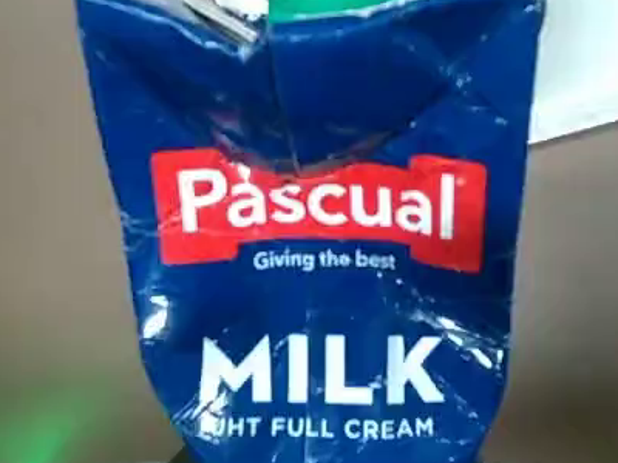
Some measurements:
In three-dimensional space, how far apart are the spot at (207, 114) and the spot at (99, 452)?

542 mm.

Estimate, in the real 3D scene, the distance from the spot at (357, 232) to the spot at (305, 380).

23 mm.

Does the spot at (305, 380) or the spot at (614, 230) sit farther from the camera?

The spot at (614, 230).

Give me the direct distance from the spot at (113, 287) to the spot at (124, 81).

408 mm.

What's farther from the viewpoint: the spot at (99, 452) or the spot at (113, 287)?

The spot at (99, 452).

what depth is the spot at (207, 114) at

75 mm.

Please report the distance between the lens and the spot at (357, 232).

77 mm.

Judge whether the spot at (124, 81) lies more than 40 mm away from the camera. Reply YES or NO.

YES.

